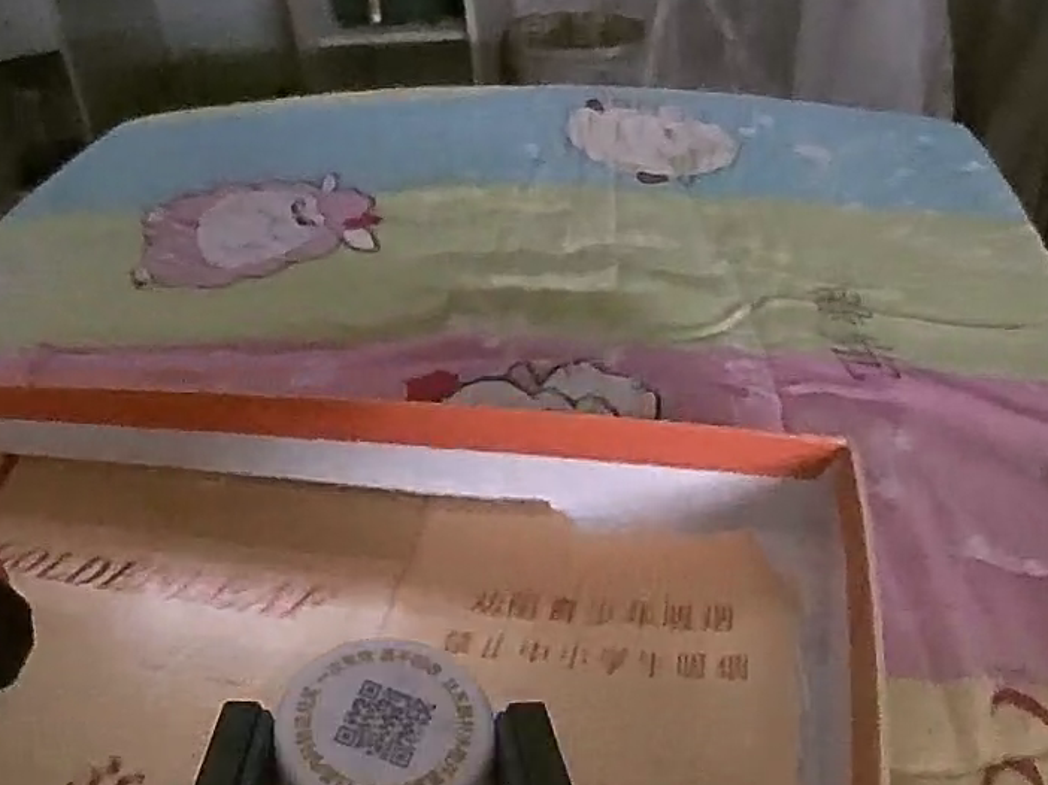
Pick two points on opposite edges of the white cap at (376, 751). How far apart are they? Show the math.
Real size: about 2.7 cm
Endpoints: (275, 751), (491, 751)
Size in pixels = 491 - 275 = 216 px
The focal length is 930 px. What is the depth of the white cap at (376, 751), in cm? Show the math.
Distance = focal length * real size / size in pixels = 930 * 2.7 / 216 = 11.6 cm
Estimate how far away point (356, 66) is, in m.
1.58
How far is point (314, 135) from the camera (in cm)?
47.9
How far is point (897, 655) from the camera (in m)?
0.20
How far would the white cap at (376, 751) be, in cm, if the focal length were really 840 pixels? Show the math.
Distance = focal length * real size / size in pixels = 840 * 2.7 / 216 = 10.5 cm
